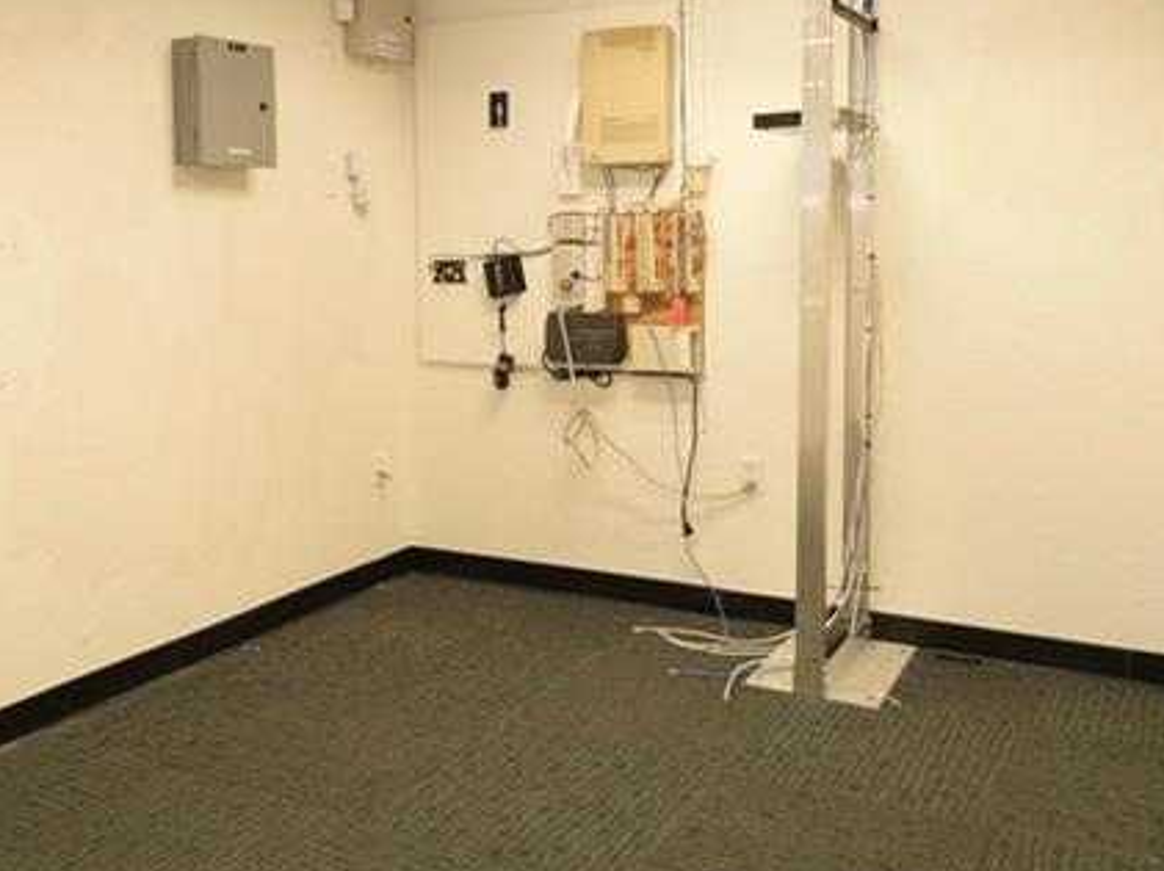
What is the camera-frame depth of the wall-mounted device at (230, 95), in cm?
352.7
